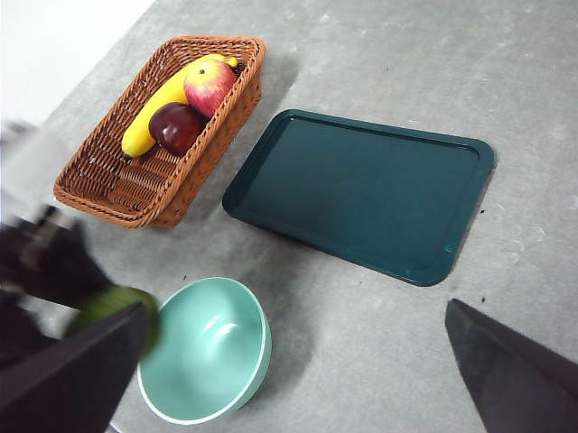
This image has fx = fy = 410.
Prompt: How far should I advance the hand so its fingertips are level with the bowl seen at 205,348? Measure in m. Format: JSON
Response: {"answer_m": 0.211}

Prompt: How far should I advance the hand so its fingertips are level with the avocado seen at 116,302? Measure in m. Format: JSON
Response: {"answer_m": 0.119}

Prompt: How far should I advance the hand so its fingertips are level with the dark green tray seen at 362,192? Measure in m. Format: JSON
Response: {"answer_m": 0.301}

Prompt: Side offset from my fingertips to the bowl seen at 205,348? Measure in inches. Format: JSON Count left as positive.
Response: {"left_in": 3.4}

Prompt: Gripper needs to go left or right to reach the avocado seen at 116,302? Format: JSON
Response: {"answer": "left"}

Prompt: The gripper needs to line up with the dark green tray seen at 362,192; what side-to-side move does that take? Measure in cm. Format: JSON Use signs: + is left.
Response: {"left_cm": -6.9}

